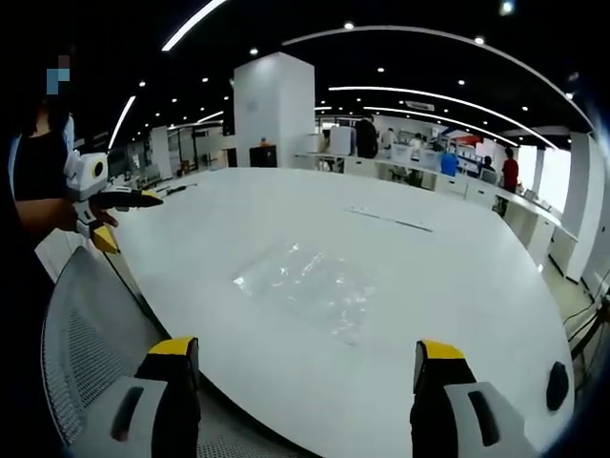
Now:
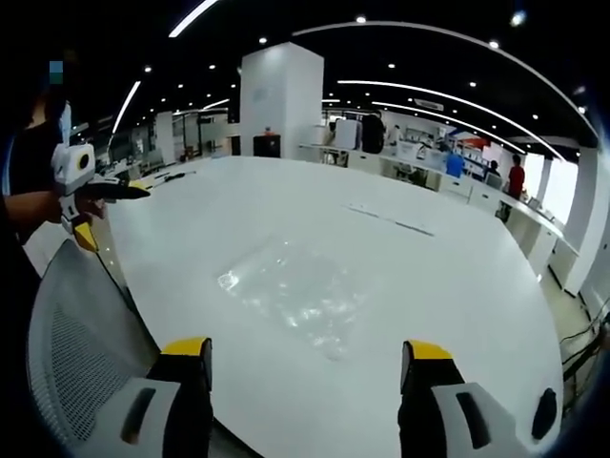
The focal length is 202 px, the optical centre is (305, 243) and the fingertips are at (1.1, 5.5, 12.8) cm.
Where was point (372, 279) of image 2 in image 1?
[378, 273]
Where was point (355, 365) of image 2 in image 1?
[369, 351]
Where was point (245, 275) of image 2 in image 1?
[258, 276]
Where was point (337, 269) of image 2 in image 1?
[345, 266]
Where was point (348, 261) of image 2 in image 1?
[354, 259]
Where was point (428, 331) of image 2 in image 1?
[435, 321]
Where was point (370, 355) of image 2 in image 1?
[383, 341]
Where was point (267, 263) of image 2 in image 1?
[278, 265]
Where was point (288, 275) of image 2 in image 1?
[299, 274]
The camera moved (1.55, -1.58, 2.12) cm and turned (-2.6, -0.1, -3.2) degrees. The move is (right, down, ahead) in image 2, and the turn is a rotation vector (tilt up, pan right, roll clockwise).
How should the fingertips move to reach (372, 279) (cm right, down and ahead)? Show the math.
Match in image 1: (378, 273)
Lens distortion: small
Without the rotation = (378, 273) rotated by (2.6, 0.1, 3.2) degrees = (376, 268)
Shift in y = 268 − 279 = -11 px
Pixels from centre = 268 − 243 = 25 px
Depth = (focal length × move down − pixels from centre × move ahead) ÷ shift = (202 × (-1.58) − 25 × 2.12) ÷ (-11) = (-319.16 − 53) ÷ (-11) = -372.16 ÷ (-11) = 33.8 cm
Right of the camera ≈ 11.7 cm
Down from the camera ≈ 6.3 cm
Offset = (right, down, depth) − fingertips = (11.7, 6.3, 33.8) − (1.1, 5.5, 12.8) = (10.6, 0.8, 21.0) cm
Between the fingers? no
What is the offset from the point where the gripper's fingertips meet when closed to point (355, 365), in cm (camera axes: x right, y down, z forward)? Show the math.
Match in image 1: (369, 351)
Lens distortion: too large to triangulate
Estimated depth ≈ 20.0 cm
Right of the camera ≈ 5.8 cm
Down from the camera ≈ 14.3 cm
Offset = (right, down, depth) − fingertips = (5.8, 14.3, 20.0) − (1.1, 5.5, 12.8) = (4.7, 8.8, 7.2) cm
Between the fingers? no
